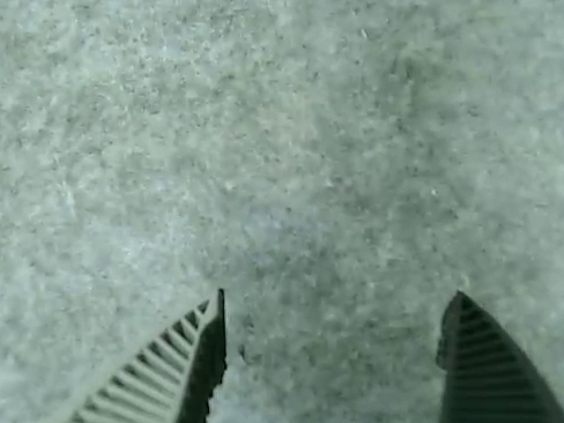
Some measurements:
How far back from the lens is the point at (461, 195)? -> 154 millimetres
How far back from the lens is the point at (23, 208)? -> 152 millimetres
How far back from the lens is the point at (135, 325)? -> 146 millimetres
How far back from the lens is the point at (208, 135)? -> 157 millimetres
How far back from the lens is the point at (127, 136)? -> 157 millimetres
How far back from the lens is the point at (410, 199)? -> 153 millimetres
